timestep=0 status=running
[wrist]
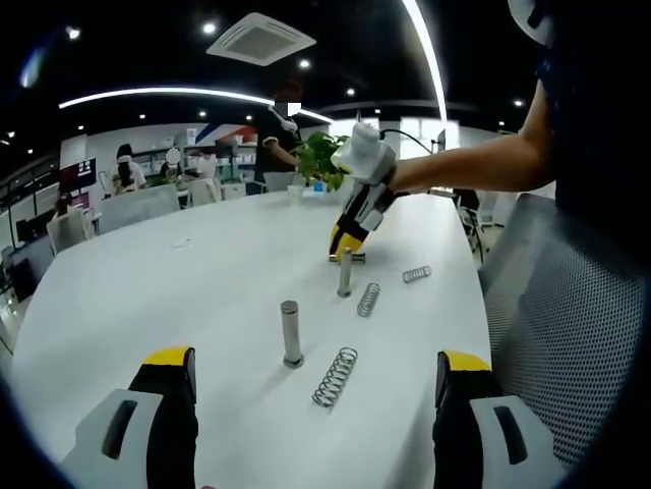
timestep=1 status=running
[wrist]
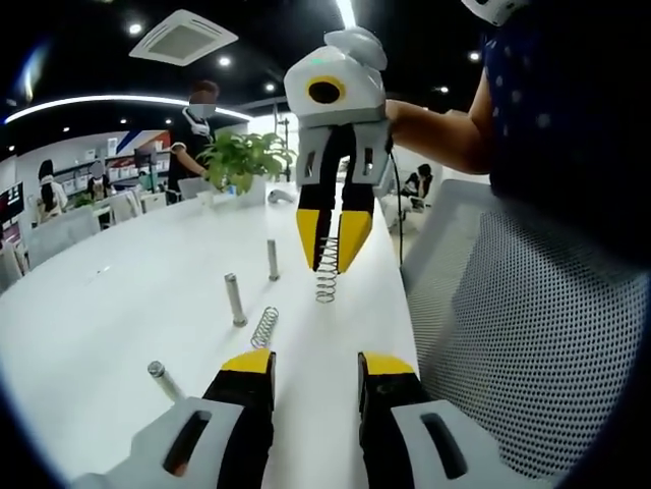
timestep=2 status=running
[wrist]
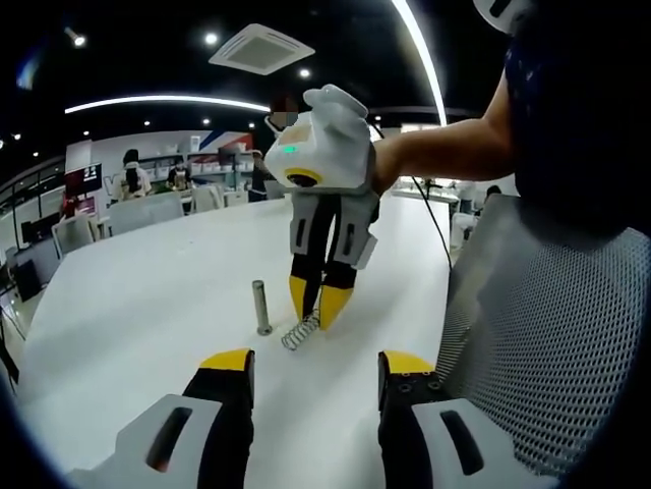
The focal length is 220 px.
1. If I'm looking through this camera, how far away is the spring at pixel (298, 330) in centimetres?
About 20.1 cm
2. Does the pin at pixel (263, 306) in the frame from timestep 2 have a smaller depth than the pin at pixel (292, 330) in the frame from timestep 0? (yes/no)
No
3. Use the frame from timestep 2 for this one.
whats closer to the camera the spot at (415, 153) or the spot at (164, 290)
The spot at (415, 153)
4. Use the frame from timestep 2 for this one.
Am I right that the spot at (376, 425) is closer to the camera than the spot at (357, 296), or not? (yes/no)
Yes
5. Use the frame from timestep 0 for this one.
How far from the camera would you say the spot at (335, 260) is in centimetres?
About 34.7 cm
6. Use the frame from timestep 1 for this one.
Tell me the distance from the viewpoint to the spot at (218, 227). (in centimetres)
About 56.1 cm
